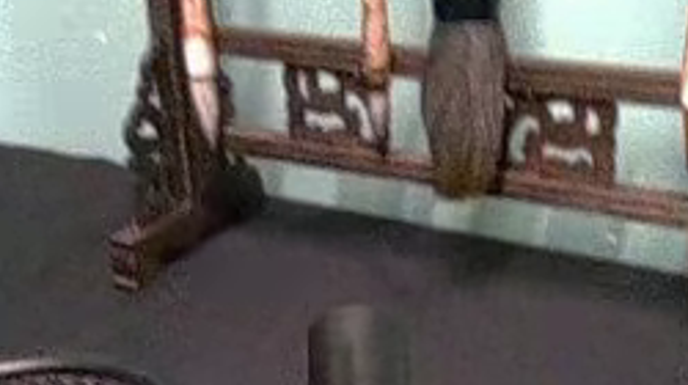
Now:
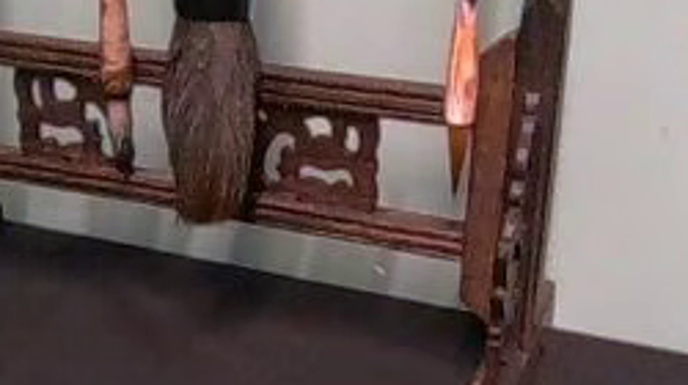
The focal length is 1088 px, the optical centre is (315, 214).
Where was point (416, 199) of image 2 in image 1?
[651, 174]
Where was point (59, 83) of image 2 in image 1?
[323, 76]
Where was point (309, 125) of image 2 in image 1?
[552, 110]
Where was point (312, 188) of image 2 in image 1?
[554, 166]
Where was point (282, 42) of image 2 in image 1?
[521, 32]
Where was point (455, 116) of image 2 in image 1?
out of view
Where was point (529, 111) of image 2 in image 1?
out of view
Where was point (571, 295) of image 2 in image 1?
out of view
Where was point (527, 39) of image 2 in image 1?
out of view
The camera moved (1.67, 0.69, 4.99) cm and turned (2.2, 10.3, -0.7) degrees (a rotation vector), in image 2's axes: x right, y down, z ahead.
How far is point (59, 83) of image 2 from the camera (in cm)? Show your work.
Same point in image 1: (323, 76)
Lens distortion: small
Without the rotation = (323, 76) rotated by (-2.2, -10.3, 0.7) degrees = (127, 116)
Shift in x = 127 - 59 = 68 px
Pixels from centre = 127 - 315 = -188 px
Depth = (focal length * move right - pixels from centre * move ahead) / shift = (1088 * 1.67 - (-188) * 4.99) / 68 = (1816.96 - (-938.12)) / 68 = 2755.08 / 68 = 40.5 cm
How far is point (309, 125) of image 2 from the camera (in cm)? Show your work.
Same point in image 1: (552, 110)
Lens distortion: small
Without the rotation = (552, 110) rotated by (-2.2, -10.3, 0.7) degrees = (353, 156)
Shift in x = 353 - 309 = 44 px
Pixels from centre = 353 - 315 = 38 px
Depth = (focal length * move right - pixels from centre * move ahead) / shift = (1088 * 1.67 - 38 * 4.99) / 44 = (1816.96 - 189.62) / 44 = 1627.34 / 44 = 37.0 cm
